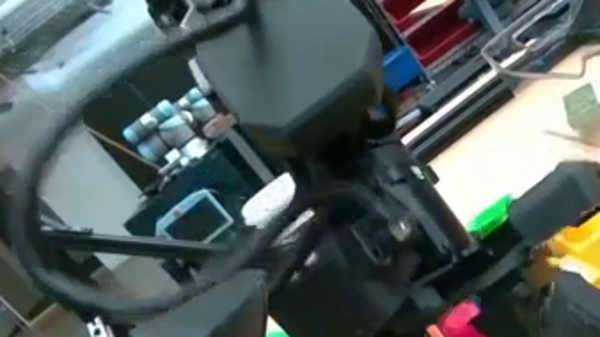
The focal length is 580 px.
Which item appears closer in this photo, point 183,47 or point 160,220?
point 183,47

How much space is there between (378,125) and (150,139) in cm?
307.3

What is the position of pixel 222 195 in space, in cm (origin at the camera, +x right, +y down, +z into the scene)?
(-39.1, 14.4, 301.8)

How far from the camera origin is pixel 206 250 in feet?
2.56

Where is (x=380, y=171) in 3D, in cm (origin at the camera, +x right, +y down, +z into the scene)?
(3.5, 0.1, 24.3)

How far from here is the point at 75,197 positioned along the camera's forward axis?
4.34 metres

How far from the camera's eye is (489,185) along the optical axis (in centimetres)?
57.7

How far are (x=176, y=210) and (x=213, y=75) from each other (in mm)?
2687

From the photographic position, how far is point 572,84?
0.66 m

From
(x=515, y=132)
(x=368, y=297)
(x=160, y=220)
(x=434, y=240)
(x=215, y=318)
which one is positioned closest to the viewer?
(x=215, y=318)

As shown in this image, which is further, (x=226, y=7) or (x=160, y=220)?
(x=160, y=220)

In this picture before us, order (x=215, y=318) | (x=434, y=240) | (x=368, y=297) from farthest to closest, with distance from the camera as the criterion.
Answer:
(x=434, y=240)
(x=368, y=297)
(x=215, y=318)

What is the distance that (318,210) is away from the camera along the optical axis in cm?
21.8

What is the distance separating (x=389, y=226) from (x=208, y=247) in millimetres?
603

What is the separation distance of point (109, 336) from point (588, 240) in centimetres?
61.8

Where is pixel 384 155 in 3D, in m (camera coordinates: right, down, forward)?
(0.037, -0.006, 0.251)

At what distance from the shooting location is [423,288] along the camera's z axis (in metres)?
0.23

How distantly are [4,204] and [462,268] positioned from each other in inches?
26.46

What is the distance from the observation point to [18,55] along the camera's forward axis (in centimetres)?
457.3

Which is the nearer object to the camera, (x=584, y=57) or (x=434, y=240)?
(x=434, y=240)

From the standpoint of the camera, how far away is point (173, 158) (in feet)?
10.24

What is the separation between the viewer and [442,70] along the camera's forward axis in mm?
3603
